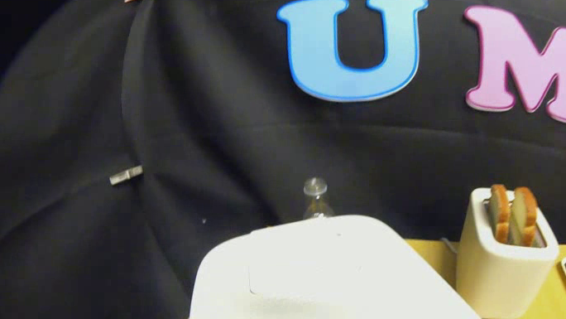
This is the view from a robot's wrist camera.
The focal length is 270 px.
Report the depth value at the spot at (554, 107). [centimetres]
The camera is 34.0 centimetres from the spot at (554, 107).
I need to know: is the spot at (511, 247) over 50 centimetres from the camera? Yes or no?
No
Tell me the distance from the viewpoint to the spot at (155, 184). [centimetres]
It's about 76.0 centimetres away.
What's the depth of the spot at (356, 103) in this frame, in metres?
Roughly 0.540 metres.
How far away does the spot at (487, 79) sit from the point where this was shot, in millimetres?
About 411 millimetres from the camera.
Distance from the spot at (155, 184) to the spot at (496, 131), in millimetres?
914 millimetres
